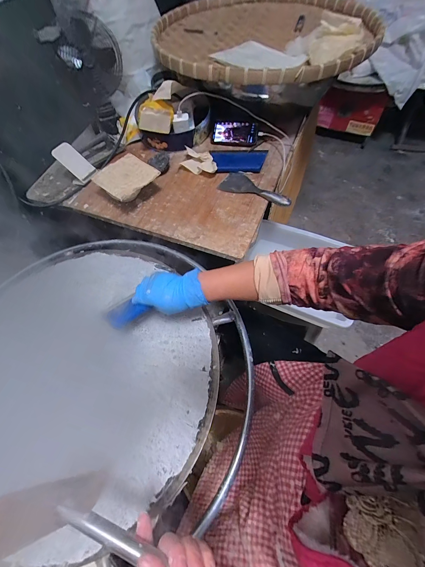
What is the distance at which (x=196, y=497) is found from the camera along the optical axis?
0.553m

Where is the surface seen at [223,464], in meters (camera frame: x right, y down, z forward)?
(0.026, 0.435, 0.607)

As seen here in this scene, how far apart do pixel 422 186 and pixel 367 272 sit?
1.599m

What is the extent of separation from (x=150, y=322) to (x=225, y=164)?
1.875 ft

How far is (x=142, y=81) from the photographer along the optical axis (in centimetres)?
100.5

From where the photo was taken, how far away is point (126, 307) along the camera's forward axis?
20.19 inches

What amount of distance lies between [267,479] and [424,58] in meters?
1.719

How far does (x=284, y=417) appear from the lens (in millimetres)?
511

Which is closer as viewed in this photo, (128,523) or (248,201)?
(128,523)

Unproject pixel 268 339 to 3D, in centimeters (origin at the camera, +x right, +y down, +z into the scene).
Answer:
(13.0, 13.2, 60.3)

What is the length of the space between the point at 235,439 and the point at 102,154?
0.998 meters

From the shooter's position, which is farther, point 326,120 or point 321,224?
point 326,120

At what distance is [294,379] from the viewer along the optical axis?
1.679ft

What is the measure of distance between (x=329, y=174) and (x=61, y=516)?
1809 mm

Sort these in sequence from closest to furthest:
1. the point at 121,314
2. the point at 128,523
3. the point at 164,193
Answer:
1. the point at 128,523
2. the point at 121,314
3. the point at 164,193

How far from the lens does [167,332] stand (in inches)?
20.90

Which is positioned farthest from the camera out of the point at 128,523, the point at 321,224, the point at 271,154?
the point at 321,224

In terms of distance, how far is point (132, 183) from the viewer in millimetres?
703

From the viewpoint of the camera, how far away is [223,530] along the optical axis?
18.20 inches

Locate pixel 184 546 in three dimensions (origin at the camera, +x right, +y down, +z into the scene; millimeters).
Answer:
(-29, 267, 254)

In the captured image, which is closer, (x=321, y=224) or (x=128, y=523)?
(x=128, y=523)

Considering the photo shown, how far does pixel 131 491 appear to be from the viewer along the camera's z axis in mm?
400

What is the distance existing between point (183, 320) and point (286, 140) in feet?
2.347
